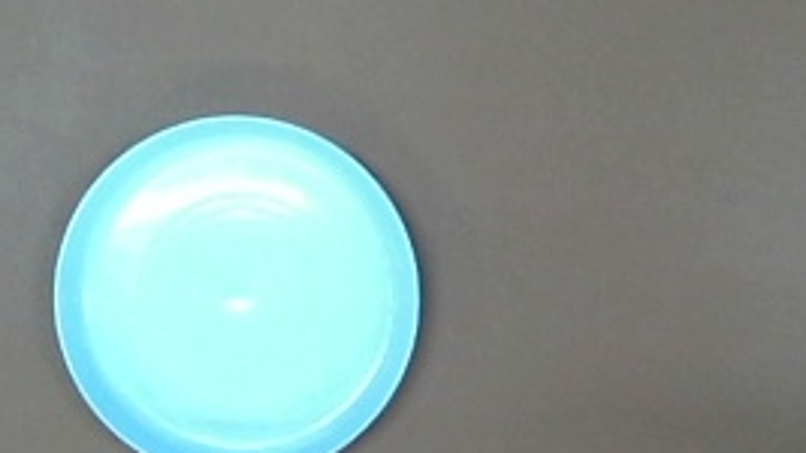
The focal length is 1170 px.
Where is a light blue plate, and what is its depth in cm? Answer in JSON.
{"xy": [236, 285], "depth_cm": 60.7}
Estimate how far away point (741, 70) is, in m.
0.611
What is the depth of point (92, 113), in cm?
60.7
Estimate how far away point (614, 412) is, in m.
0.619
